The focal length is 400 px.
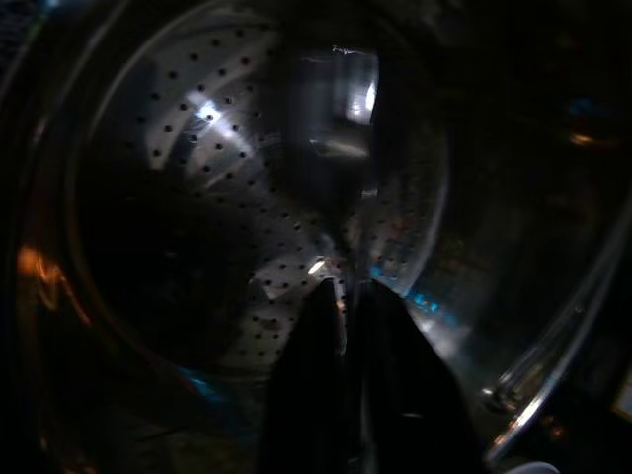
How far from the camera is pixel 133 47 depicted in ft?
0.454

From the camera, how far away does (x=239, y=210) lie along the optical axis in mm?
237

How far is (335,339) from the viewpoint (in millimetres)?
81

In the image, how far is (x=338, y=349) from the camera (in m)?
0.080
